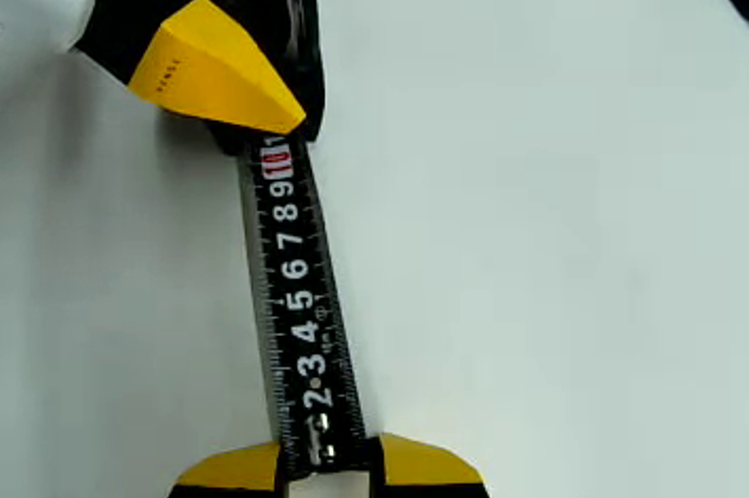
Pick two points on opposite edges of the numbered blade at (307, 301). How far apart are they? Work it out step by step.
Physical size ≈ 2.2 cm
Edge pixels: (258, 311), (336, 296)
Size in the image = √((336 − 258)² + (311 − 296)²) = 79 px
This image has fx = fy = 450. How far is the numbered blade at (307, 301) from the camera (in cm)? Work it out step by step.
Distance from the camera = focal length × physical size ÷ size in the image = 450 × 2.2 ÷ 79 = 12.5 cm
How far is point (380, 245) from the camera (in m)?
0.148
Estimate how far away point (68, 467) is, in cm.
12.0
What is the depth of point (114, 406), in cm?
13.0
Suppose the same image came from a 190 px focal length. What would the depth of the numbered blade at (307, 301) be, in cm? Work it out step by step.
Distance from the camera = focal length × physical size ÷ size in the image = 190 × 2.2 ÷ 79 = 5.3 cm
